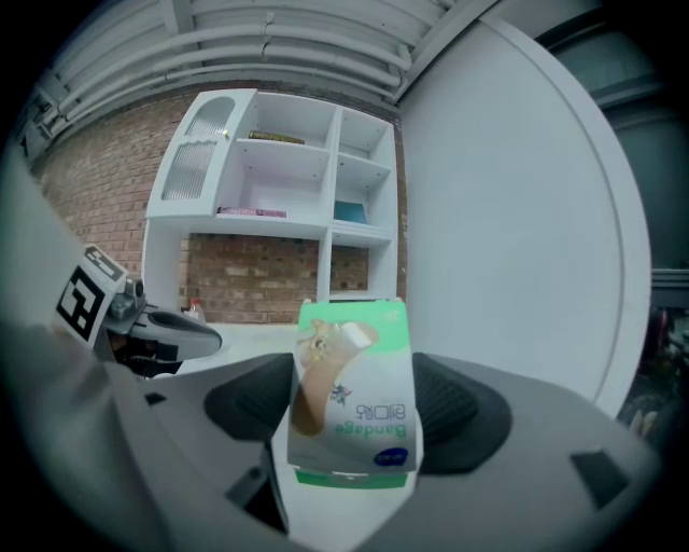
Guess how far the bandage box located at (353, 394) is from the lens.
7.4 cm
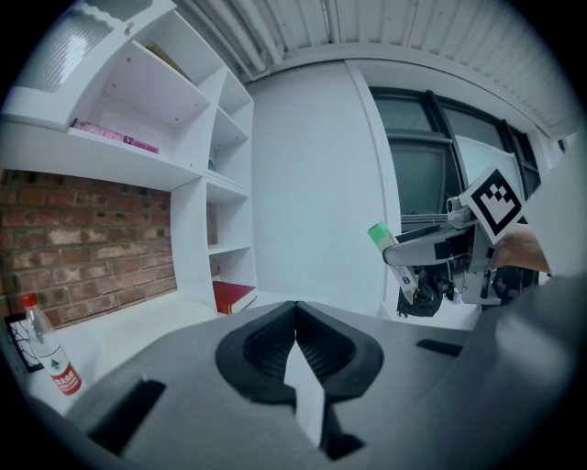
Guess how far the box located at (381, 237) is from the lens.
17.8 cm
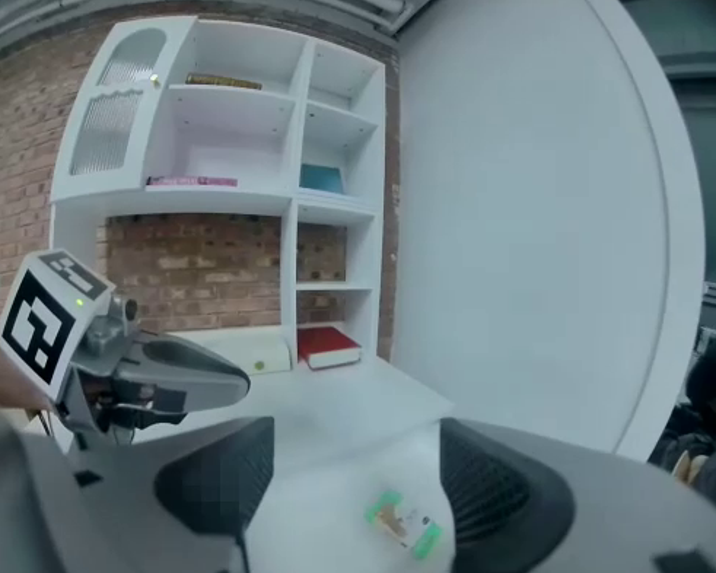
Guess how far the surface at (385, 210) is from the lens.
112.2 cm
